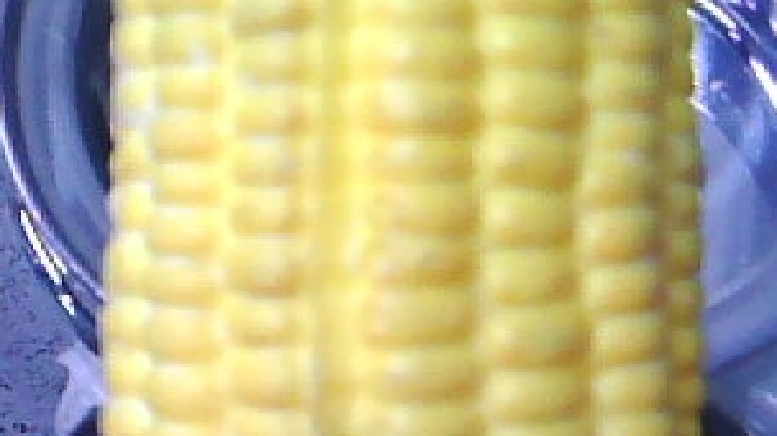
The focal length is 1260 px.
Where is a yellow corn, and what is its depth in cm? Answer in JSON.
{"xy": [401, 339], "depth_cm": 7.8}
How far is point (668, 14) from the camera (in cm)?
8.7
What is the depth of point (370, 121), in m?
0.08
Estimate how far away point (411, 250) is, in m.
0.08
